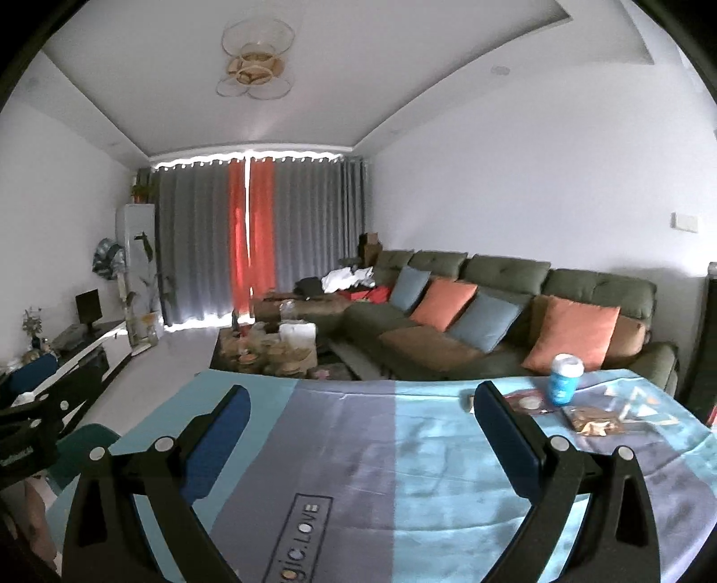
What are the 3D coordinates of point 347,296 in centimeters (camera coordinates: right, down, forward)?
(-15.0, -15.3, 288.6)

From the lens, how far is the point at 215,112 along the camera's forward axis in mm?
1916

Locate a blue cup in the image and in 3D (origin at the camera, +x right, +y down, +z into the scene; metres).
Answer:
[566, 379], at (0.331, 0.110, 0.345)

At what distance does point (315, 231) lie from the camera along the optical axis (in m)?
3.804

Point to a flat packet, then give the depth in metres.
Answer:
(531,404), 0.369 metres

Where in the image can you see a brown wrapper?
[592, 424]

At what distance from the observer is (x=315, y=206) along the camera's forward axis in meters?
3.717

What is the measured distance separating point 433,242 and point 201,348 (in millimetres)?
2735

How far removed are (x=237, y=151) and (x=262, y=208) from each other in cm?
91.7

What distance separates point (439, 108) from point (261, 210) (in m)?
2.616

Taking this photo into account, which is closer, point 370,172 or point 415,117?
point 415,117

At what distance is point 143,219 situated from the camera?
2.526 metres

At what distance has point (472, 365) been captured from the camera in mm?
1245

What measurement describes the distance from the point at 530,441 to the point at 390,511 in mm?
217

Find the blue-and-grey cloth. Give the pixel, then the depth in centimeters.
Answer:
(403, 449), 31.1 centimeters

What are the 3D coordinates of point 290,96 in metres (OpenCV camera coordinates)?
(-0.661, -2.002, 1.933)

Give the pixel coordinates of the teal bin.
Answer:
(83,449)

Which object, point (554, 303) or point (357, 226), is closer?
point (554, 303)

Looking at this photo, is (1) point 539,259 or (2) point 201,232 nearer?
(1) point 539,259

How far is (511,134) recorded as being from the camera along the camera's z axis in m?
1.597

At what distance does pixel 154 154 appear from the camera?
7.910 feet

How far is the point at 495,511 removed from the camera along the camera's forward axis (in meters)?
0.197
